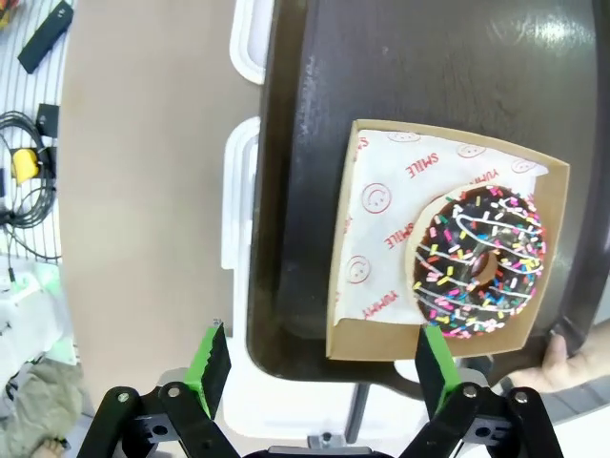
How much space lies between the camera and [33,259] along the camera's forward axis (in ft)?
1.814

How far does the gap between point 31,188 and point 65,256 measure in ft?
0.779

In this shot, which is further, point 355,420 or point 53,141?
point 53,141

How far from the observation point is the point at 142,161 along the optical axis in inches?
15.39

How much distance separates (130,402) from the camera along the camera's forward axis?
0.087m

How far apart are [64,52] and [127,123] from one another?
1.030ft

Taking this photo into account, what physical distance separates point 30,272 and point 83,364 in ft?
0.831

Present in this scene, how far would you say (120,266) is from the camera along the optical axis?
42.5cm

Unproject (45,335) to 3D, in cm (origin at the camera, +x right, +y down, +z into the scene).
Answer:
(-52.5, 19.7, 53.4)

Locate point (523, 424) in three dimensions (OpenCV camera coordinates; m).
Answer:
(0.057, 0.049, 0.068)

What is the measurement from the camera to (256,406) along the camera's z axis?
486 mm

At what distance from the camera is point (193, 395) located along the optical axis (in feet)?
0.314

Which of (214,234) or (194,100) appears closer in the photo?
(194,100)

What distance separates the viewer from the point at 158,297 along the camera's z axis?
439mm

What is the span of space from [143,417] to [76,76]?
455 mm

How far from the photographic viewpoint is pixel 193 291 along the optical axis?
44.0 cm

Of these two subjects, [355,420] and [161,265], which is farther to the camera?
[161,265]
